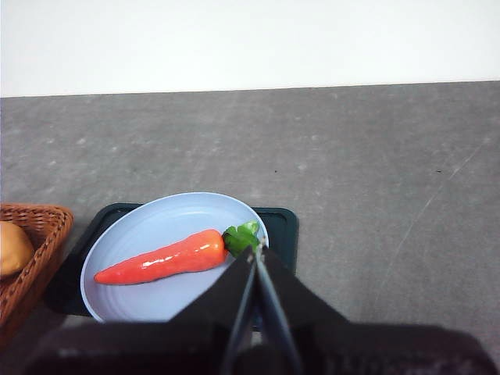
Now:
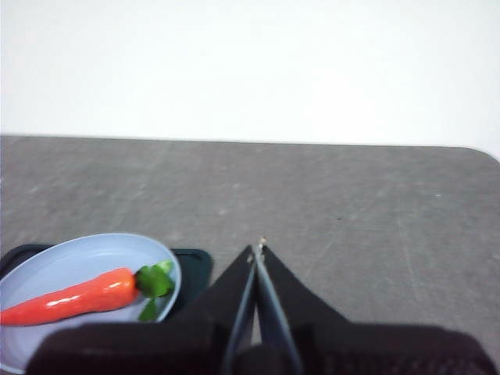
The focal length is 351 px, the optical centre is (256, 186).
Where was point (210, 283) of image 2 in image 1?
[299, 244]
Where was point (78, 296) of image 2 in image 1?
[171, 257]
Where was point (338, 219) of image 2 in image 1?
[437, 172]
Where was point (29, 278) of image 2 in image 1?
[122, 238]
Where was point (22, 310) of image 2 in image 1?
[119, 271]
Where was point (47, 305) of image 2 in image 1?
[142, 265]
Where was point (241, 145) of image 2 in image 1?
[316, 91]
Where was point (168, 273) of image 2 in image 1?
[255, 233]
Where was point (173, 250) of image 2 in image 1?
[255, 209]
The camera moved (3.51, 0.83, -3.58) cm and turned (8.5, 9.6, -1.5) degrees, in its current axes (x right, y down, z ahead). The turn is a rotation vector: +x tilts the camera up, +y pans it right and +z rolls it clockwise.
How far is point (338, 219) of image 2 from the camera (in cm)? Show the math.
Match in image 1: (437, 172)
Lens distortion: small
Without the rotation = (437, 172) rotated by (-8.5, -9.6, 1.5) degrees = (368, 227)
Shift in x = 368 − 338 = 30 px
Pixels from centre = 368 − 256 = 112 px
Depth = (focal length × move right − pixels from centre × move ahead) / shift = (351 × 3.51 − 112 × (-3.58)) / 30 = (1232.01 − (-400.96)) / 30 = 1632.97 / 30 = 54.4 cm
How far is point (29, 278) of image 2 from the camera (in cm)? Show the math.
Match in image 1: (122, 238)
Lens distortion: small
Without the rotation = (122, 238) rotated by (-8.5, -9.6, 1.5) degrees = (41, 295)
Shift in y = 295 − 278 = 17 px
Pixels from centre = 295 − 186 = 109 px
Depth = (focal length × move down − pixels from centre × move ahead) / shift = (351 × 0.83 − 109 × (-3.58)) / 17 = (291.33 − (-390.22)) / 17 = 681.55 / 17 = 40.1 cm
